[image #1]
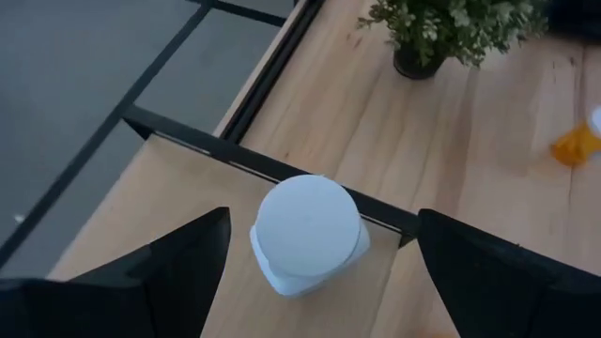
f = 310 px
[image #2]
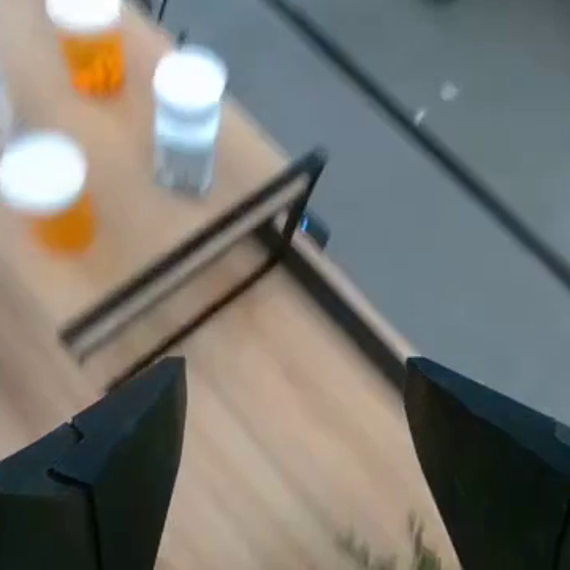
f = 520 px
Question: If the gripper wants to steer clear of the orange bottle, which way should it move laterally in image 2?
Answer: right

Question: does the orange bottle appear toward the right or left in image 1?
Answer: right

